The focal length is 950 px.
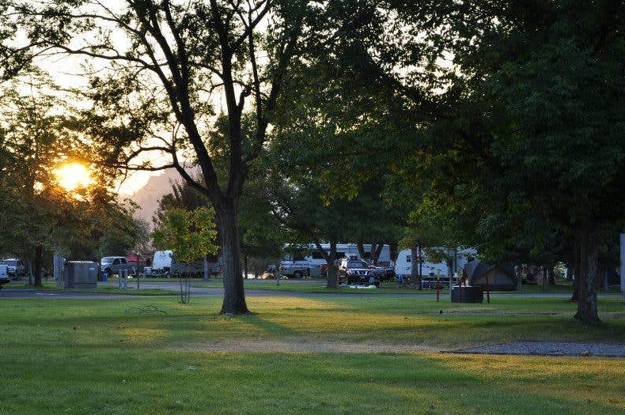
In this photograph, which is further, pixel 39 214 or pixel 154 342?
pixel 39 214

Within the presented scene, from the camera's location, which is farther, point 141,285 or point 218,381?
point 141,285

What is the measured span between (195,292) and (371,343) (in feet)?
104

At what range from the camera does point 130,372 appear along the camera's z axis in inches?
490

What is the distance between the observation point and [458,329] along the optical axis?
2185 centimetres

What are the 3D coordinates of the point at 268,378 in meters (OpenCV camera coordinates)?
(-0.56, 2.17, 12.09)

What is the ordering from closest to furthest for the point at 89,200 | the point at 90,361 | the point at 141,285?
the point at 90,361 < the point at 89,200 < the point at 141,285

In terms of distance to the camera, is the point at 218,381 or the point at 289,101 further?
the point at 289,101

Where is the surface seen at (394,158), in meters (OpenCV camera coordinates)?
(1.89, -1.13, 22.13)

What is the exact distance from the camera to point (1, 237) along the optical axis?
53.4 metres

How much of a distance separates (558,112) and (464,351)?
490 cm

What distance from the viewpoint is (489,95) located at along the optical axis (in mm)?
20852

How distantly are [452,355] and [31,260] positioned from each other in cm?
4911

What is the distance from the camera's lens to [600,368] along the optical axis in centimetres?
1341

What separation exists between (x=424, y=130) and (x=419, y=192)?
650 centimetres

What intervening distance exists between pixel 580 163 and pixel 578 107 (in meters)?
1.15

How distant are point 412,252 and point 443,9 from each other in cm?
4303

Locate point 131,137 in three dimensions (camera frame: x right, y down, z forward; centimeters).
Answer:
(-536, -209, 2821)

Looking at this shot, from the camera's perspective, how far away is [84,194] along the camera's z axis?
141ft

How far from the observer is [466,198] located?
25468 millimetres

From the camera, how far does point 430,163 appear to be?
23537 mm

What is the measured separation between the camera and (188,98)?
28.8 metres

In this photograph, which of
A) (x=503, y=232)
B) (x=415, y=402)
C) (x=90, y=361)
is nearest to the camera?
(x=415, y=402)
